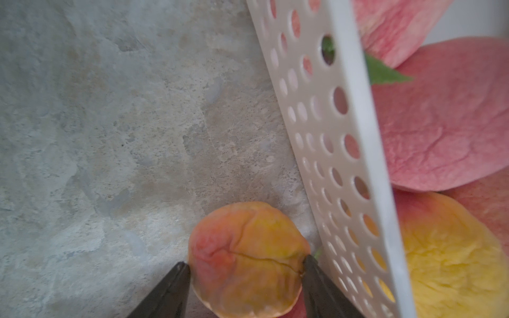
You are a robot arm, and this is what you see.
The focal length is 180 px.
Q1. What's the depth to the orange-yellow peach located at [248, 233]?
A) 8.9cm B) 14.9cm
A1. A)

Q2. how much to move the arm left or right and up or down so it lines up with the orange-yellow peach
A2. 0.0cm left, then 1.9cm up

